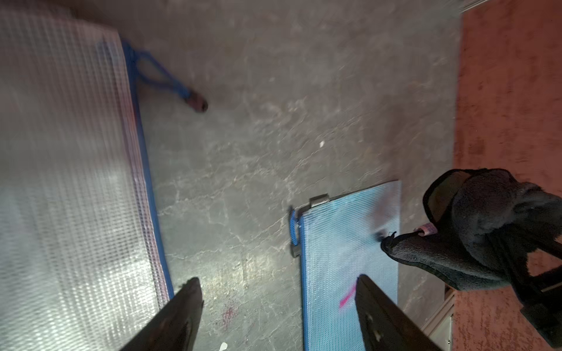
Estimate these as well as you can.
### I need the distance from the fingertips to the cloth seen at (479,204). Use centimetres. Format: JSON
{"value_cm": 25.5}

